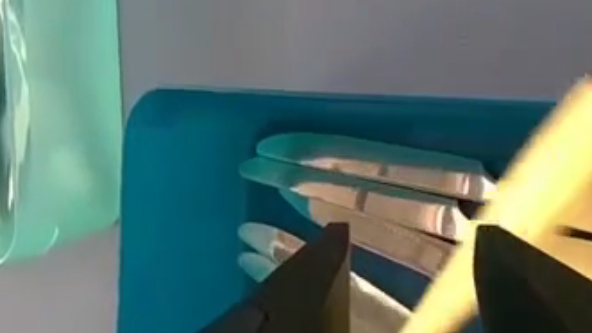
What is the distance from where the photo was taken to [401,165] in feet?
0.720

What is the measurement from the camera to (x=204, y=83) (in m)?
0.278

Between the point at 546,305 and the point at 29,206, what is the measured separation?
23.9 centimetres

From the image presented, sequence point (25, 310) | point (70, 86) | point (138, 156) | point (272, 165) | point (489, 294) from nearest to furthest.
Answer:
point (489, 294) < point (138, 156) < point (272, 165) < point (70, 86) < point (25, 310)

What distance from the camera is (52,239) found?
0.271 metres

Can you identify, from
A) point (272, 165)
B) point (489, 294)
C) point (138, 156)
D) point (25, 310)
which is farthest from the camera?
point (25, 310)

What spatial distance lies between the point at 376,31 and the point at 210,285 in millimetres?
131

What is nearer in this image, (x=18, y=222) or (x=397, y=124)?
(x=397, y=124)

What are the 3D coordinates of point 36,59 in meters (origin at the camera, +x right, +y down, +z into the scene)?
(-0.114, -0.048, 0.269)

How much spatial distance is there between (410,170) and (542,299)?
0.479 ft

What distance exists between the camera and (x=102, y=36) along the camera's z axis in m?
0.303

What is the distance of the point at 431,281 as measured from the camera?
0.218 m

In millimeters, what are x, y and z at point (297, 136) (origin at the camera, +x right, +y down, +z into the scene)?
(1, -13, 249)

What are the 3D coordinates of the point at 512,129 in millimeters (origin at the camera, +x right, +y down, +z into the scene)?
(78, -13, 201)

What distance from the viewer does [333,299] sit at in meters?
0.078

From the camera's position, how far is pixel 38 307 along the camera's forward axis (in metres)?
0.337

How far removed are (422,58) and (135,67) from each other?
14.8cm

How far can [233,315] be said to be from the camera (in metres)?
0.071

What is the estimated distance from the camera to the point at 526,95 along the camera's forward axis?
208mm

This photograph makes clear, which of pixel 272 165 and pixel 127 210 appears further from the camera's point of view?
pixel 272 165

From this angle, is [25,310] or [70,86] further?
[25,310]

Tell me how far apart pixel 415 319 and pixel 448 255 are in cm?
2.8
